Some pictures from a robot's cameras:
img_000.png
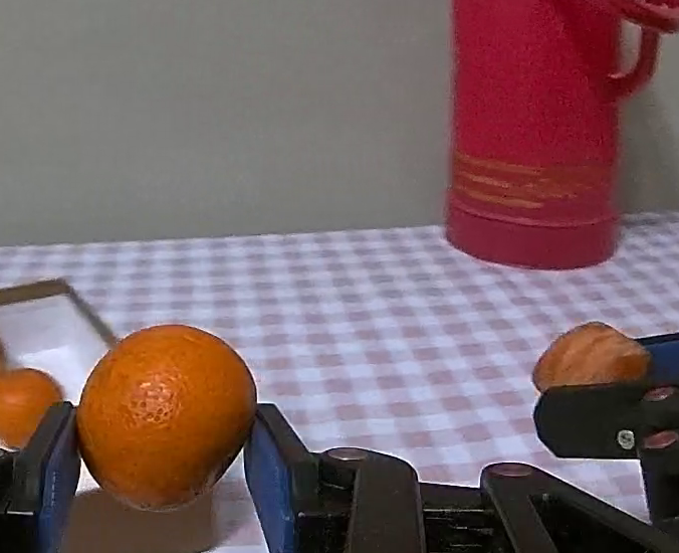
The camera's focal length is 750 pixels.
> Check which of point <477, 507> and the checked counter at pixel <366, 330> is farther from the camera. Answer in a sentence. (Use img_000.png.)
It's the checked counter at pixel <366, 330>.
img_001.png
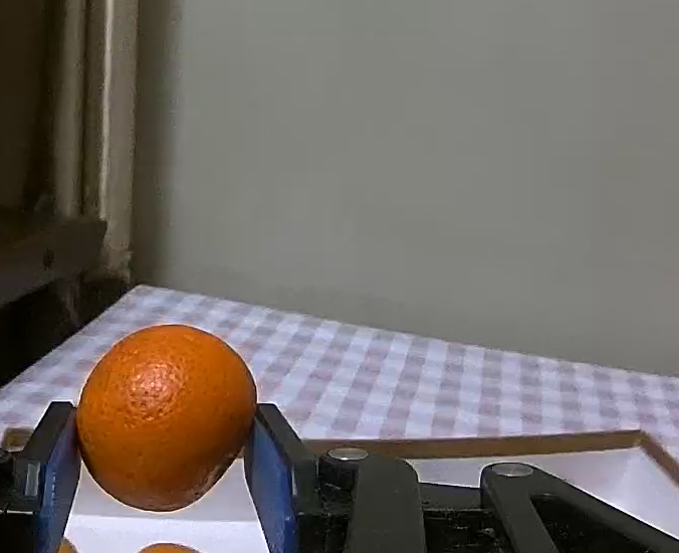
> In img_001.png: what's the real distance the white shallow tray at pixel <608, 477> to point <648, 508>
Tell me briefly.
Somewhere around 29 mm.
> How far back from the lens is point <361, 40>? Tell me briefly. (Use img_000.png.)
638 mm from the camera.
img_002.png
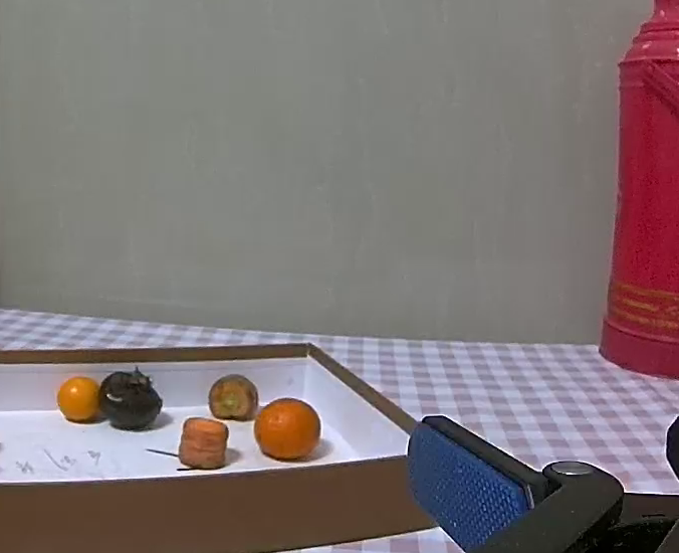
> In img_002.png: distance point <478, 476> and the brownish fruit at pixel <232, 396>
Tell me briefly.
Approximately 405 mm.
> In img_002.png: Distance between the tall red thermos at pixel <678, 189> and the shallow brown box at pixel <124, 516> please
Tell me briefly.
Estimated: 546 mm.
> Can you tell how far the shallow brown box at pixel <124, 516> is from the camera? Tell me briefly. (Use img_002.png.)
Somewhere near 313 mm.
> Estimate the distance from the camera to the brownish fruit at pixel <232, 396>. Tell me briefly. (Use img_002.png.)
Close to 509 mm.
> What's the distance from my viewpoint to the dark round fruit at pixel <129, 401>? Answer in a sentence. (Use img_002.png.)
It's about 467 mm away.
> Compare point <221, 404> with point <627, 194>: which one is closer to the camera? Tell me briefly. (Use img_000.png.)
Point <221, 404>, it seems.
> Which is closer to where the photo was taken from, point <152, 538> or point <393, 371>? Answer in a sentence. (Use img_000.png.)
It's point <152, 538>.
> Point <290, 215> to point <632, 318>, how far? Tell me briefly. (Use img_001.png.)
Roughly 309 mm.
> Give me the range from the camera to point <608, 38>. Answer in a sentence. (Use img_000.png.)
It's about 521 mm away.
